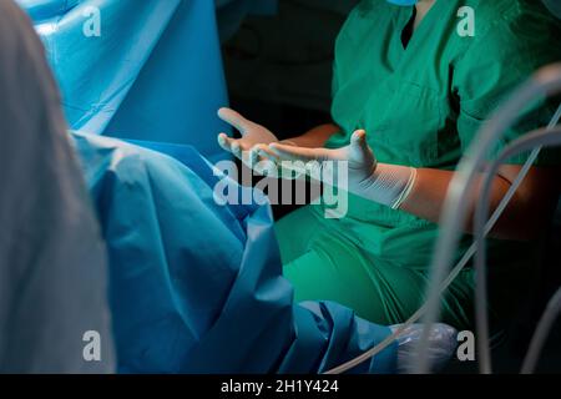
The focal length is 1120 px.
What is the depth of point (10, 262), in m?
1.335
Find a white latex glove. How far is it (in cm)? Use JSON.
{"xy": [358, 170], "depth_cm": 184.0}
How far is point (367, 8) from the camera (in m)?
2.232
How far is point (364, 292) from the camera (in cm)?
201.1
